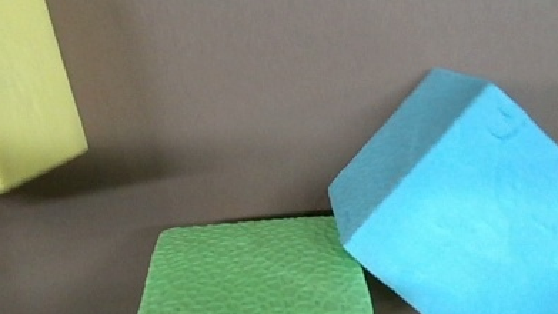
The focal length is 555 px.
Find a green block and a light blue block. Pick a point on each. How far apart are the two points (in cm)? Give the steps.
Green block: pixel (253, 299), depth ≈ 13.5 cm
Light blue block: pixel (487, 213), depth ≈ 14.3 cm
Gap across the image ≈ 6.3 cm
Depth gap = 14.3 - 13.5 = 0.8 cm
Total distance = √(gap across the image² + depth gap²) = √(6.3² + 0.8²) = 6.4 cm
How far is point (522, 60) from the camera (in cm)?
19.5
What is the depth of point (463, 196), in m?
0.142
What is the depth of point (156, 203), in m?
0.208
